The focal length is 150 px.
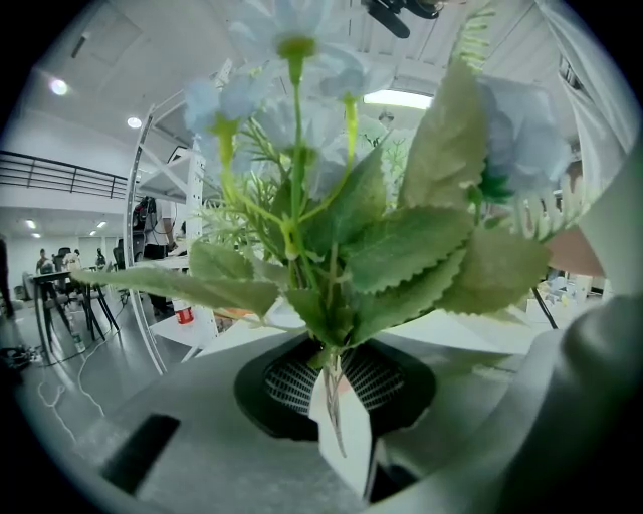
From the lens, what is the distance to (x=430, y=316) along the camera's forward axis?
481 millimetres

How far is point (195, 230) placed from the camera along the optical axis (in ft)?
1.30

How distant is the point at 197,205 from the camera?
397 mm
